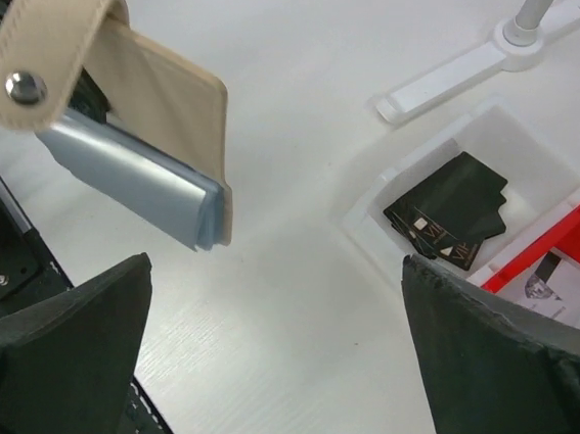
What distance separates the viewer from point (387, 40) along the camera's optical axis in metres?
0.530

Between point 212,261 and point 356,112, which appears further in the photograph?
point 356,112

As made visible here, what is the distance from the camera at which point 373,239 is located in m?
0.403

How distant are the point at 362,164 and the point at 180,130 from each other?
326 millimetres

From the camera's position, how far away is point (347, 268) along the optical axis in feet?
1.415

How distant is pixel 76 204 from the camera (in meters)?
0.471

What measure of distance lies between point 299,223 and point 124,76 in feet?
1.015

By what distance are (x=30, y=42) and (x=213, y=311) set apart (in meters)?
0.330

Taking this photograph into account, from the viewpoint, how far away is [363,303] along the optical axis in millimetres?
418

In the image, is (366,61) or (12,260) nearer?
(12,260)

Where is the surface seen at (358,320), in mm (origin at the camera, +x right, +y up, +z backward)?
(63, -96, -413)

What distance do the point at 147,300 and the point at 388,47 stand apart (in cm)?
47.5

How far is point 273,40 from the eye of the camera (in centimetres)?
53.9

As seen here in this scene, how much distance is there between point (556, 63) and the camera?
0.509 meters

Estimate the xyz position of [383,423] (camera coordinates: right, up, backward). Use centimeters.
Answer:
(7.9, -17.7, -38.0)

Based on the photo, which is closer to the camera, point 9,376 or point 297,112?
point 9,376

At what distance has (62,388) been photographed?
8.8 centimetres

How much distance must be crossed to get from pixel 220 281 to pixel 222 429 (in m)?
0.132

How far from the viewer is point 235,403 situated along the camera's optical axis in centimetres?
39.1

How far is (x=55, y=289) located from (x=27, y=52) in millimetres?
370

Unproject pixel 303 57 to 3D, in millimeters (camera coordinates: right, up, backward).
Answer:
(16, 191, -527)

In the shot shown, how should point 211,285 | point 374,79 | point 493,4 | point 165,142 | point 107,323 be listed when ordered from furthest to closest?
point 493,4 > point 374,79 > point 211,285 > point 165,142 > point 107,323

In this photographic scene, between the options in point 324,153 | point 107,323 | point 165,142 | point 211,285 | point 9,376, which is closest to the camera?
point 9,376
